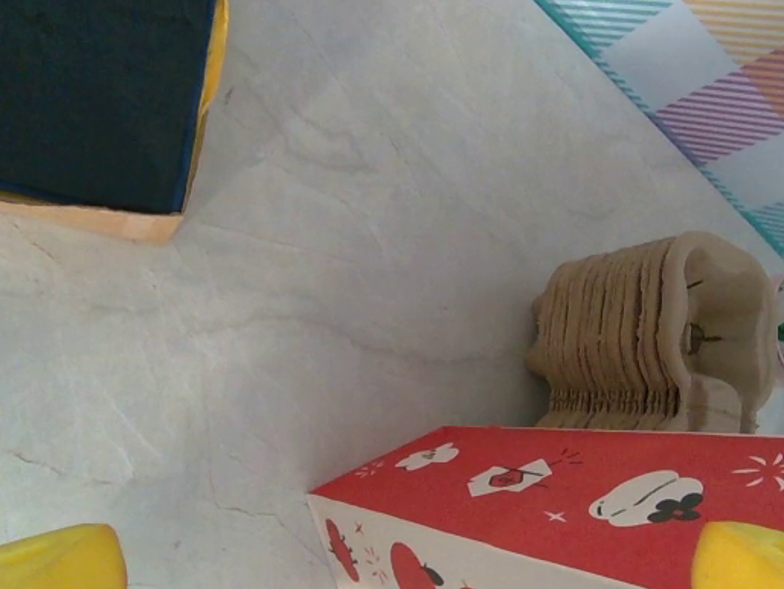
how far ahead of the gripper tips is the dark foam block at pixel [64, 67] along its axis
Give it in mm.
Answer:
Roughly 240 mm.
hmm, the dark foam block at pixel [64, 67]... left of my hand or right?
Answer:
Left.
